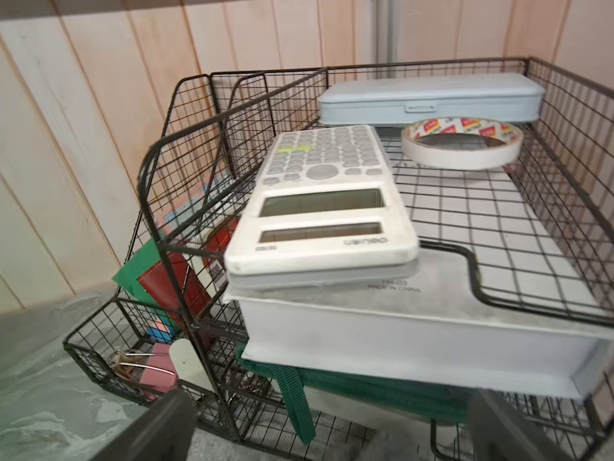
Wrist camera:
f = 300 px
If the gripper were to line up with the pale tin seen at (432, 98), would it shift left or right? right
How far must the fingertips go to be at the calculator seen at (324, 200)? 8.9 cm
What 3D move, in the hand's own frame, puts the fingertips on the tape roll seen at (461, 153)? right 8.0 cm, up 4.3 cm, forward 14.0 cm
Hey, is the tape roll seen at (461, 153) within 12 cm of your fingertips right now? no
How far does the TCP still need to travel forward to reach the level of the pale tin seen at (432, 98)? 23.7 cm
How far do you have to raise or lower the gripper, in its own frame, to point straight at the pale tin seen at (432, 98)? up 6.8 cm
